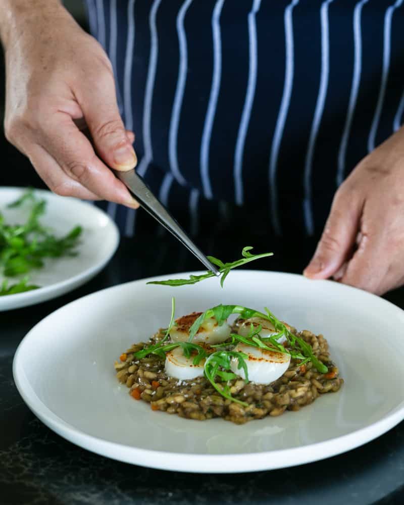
Q1. What's the distance to pixel (51, 329) from the camera position in inches?
A1. 29.7 inches

Q2. Camera-to-pixel (365, 188) range in inches?
A2. 32.7 inches

Q3. Is the camera closer to pixel (207, 26) than to the arugula leaf seen at (219, 264)?
A3. no

